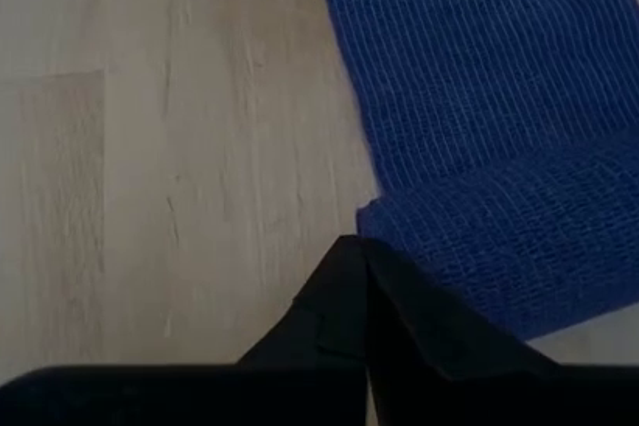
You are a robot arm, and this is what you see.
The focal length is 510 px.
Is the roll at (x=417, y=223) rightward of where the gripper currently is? yes
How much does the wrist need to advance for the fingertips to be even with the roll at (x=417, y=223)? 0.010 m
